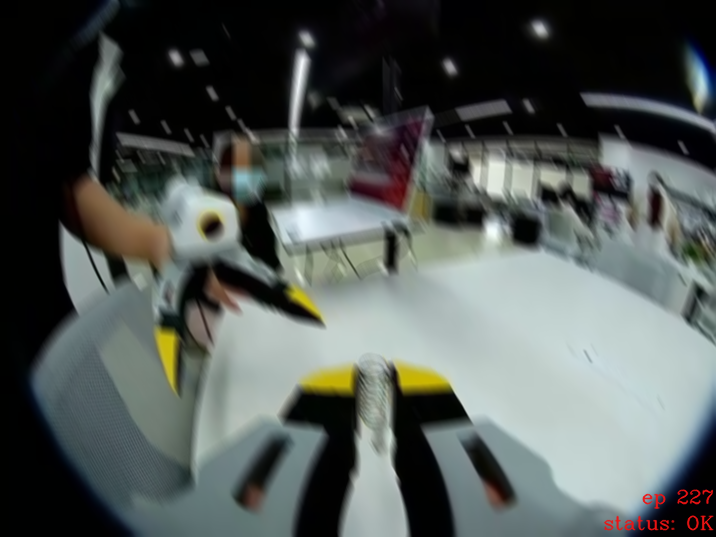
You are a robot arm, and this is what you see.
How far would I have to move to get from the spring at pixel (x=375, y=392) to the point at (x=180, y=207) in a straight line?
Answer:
9.0 inches.
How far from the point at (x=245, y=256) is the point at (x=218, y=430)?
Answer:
8.4 inches.
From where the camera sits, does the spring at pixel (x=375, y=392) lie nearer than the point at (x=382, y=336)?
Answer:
Yes.
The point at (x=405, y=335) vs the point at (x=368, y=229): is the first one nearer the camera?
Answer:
Yes.
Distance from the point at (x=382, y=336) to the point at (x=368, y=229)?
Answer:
7.9 inches.
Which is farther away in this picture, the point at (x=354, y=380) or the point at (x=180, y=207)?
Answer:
The point at (x=180, y=207).
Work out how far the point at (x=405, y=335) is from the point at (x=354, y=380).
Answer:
11.9 inches.
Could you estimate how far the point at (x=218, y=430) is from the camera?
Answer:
7.1 inches.
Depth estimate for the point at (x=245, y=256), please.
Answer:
9.8 inches.
